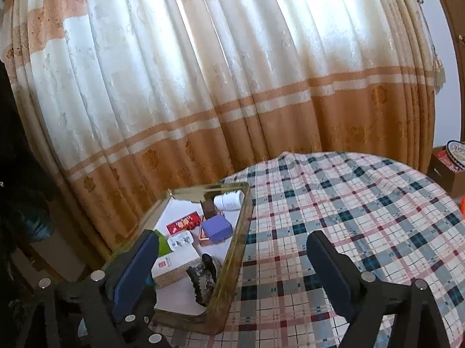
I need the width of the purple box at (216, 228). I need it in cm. The purple box at (216, 228) has a width of 4.2 cm.
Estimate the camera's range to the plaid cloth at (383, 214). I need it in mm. Seen from the camera, the plaid cloth at (383, 214) lies at a depth of 267 mm.
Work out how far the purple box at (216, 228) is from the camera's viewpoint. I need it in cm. In camera coordinates, the purple box at (216, 228) has a depth of 32.0 cm.
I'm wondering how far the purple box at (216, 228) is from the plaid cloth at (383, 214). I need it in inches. Measured in 3D, the distance from the plaid cloth at (383, 214) to the purple box at (216, 228) is 10.7 in.
